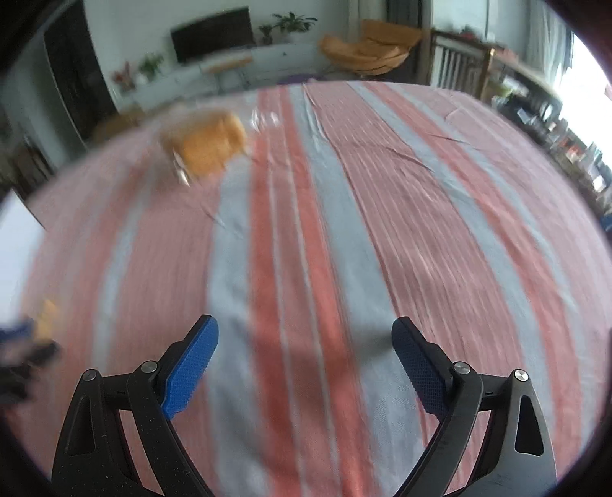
### Depth reading at the loaf near <209, 147>? Use m. Just the number.
0.183

### Measure the loaf near <209, 147> to point <465, 233>, straight line. Use m. Just the number.
0.224

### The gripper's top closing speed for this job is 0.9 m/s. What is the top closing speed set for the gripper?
0.9 m/s

### Range to point <458, 87>? Use m. Just the number.
1.203

### Of point <465, 233> and point <397, 142>, which sits deeper in the scene?
point <397, 142>

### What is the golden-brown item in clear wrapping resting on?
A striped cloth

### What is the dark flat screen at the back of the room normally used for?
It is normally used for watching programmes or videos.

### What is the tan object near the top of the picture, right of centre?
It looks like a tan chair with a curved shape.

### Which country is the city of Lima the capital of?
Peru

